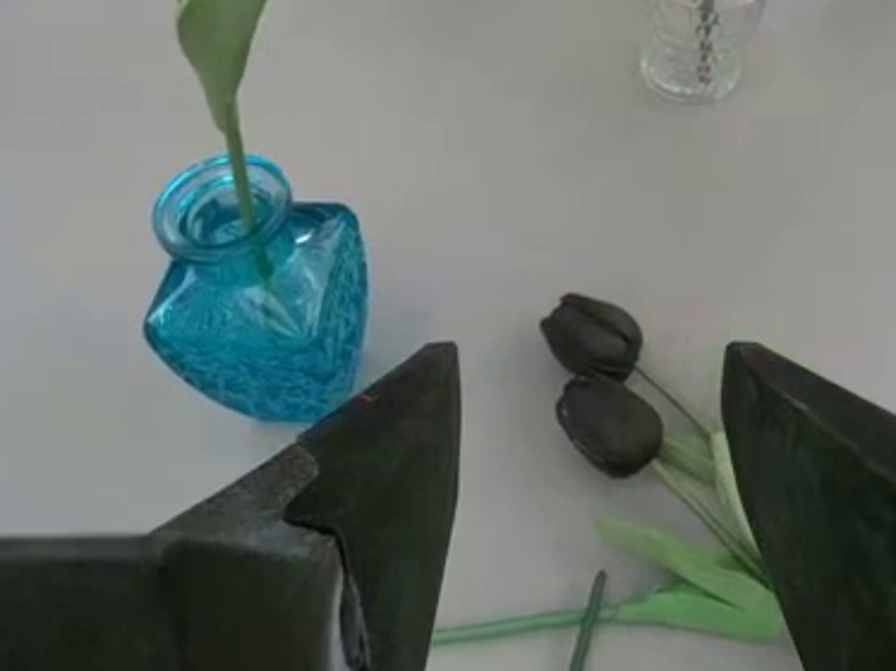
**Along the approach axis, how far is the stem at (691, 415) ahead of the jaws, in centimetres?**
20.4 centimetres.

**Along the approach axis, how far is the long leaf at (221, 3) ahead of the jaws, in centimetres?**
6.7 centimetres.

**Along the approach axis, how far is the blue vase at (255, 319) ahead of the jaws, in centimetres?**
14.8 centimetres.

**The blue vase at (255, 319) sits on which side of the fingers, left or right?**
Left.

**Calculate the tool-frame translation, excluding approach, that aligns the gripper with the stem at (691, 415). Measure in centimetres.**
Right 6.5 centimetres, down 13.4 centimetres.

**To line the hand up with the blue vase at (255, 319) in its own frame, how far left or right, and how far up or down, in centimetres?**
Left 10.3 centimetres, down 6.0 centimetres.

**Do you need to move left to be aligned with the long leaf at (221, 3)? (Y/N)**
Y.

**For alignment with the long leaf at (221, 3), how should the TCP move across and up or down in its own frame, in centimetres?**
Left 7.1 centimetres, up 4.8 centimetres.

